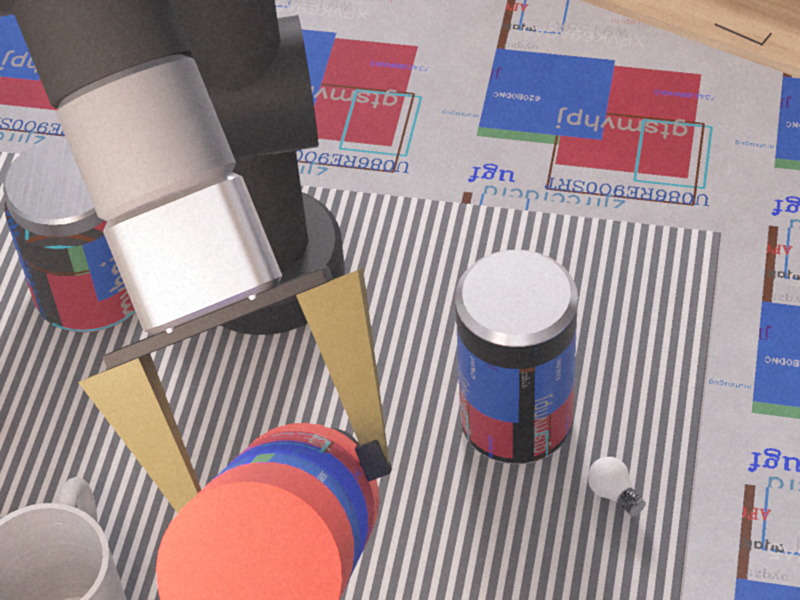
**Question:** the bottle at <274, 522> further from lens than the bulb at <615, 484>
**Answer:** no

**Question:** What's the depth to the mug at <57, 551>? Roughly is fine.
**Answer:** 991 millimetres

**Question:** In terms of distance from the camera, by what margin does the spot at pixel <493, 391> exceed the spot at pixel <148, 442>? Roughly is fine.
**Answer:** 311 millimetres

**Question:** Say the depth of the can at <516, 355>. Roughly is fine.
**Answer:** 987 millimetres

**Question:** Estimate how far from the lens the spot at pixel <152, 536> is. Roughly is fine.
**Answer:** 1056 millimetres

**Question:** Based on this photo, what's the distance between the mug at <57, 551> and the spot at pixel <152, 536>? Roughly is fine.
**Answer:** 78 millimetres

**Question:** I want to know how far the spot at pixel <67, 473> is from the camera. Roughly is fine.
**Answer:** 1086 millimetres

**Question:** Tell me the distance from the viewpoint to the spot at pixel <68, 275>. Roughly is fine.
**Answer:** 1099 millimetres

